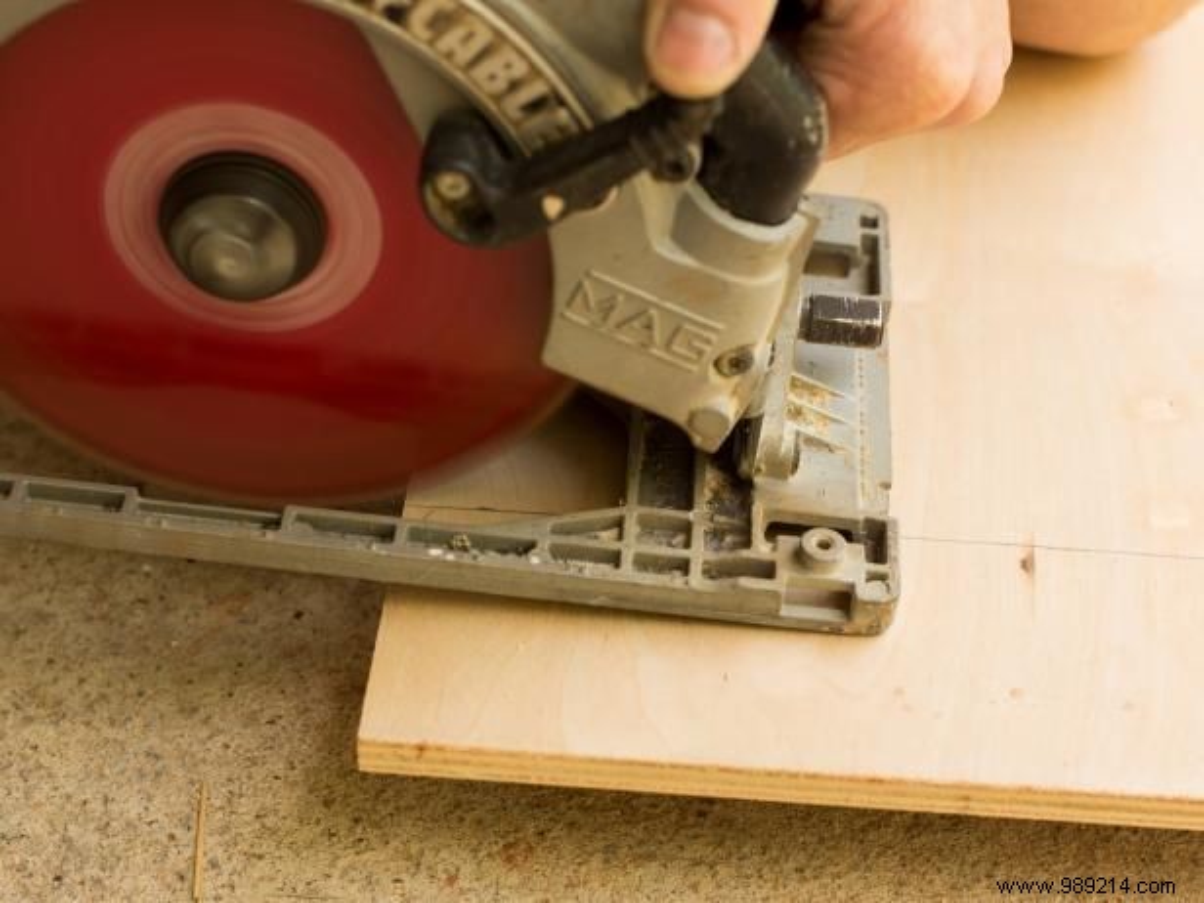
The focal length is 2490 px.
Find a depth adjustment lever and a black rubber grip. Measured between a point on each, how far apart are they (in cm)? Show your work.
Depth adjustment lever: at (552, 174), depth ≈ 70.1 cm
Black rubber grip: at (767, 139), depth ≈ 71.0 cm
Offset in the image plane ≈ 6.2 cm
Depth offset = 71.0 - 70.1 = 0.9 cm
Distance = sqrt(offset in the image plane^2 + depth offset^2) = sqrt(6.2^2 + 0.9^2) = 6.3 cm
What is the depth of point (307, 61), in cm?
73.3
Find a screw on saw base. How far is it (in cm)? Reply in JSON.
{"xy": [845, 321], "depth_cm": 85.6}
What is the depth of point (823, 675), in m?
0.83
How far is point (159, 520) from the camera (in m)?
0.81
